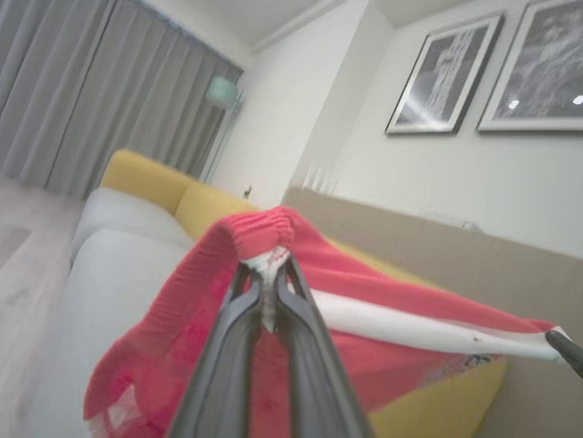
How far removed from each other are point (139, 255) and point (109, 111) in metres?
2.579

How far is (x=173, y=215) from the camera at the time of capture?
2.452 meters

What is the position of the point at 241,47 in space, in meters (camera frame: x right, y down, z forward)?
(-0.573, -1.954, 3.400)

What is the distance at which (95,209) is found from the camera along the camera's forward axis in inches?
57.60

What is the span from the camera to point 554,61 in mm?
1160

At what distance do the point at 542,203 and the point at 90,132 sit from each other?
3.407 metres

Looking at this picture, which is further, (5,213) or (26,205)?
(26,205)

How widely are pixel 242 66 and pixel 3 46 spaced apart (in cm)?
224.3

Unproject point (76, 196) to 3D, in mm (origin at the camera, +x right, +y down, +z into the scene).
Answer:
(-2170, -235, 2805)

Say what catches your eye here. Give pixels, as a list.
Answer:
- red garment [375,316]

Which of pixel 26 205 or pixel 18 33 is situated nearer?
pixel 26 205

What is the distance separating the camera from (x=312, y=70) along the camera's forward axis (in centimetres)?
214.6

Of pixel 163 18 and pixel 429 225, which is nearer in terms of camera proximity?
pixel 429 225

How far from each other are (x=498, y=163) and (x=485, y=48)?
60.5 centimetres

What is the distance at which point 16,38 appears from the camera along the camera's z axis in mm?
2339

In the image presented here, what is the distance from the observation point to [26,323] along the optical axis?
2.885 feet

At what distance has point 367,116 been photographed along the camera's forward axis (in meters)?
1.915

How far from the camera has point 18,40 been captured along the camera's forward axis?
2346 millimetres
